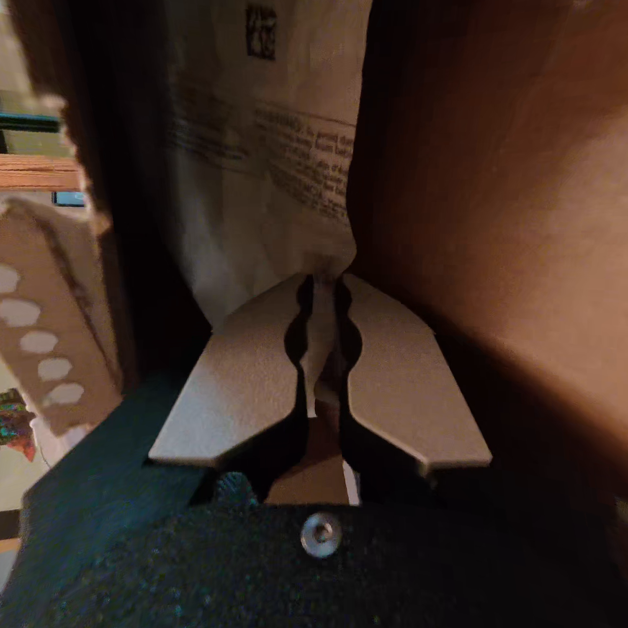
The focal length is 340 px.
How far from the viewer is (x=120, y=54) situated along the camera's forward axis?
9.5 cm

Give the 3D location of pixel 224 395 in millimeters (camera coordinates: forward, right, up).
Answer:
(77, -20, -18)

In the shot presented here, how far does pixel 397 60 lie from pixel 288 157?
0.047 meters

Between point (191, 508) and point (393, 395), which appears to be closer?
point (191, 508)

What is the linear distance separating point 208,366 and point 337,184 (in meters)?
0.066

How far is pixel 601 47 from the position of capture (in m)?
0.061

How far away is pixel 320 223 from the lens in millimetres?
117

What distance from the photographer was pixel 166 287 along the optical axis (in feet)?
0.506

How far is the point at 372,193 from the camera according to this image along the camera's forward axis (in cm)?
12.7

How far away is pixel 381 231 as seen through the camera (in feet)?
0.419

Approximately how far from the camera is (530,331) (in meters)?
0.084

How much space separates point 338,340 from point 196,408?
0.250ft

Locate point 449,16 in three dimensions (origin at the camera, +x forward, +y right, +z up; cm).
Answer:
(8.6, 3.6, 8.0)

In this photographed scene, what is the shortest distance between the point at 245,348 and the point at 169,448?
0.099 feet

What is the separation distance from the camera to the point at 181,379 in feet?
0.265

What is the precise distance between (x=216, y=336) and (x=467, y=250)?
2.98 inches

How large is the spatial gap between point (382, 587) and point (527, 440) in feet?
0.149

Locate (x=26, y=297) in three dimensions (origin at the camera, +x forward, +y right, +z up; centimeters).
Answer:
(7.8, -6.4, 0.4)

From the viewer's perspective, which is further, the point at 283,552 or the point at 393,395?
the point at 393,395

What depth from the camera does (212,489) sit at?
63 millimetres
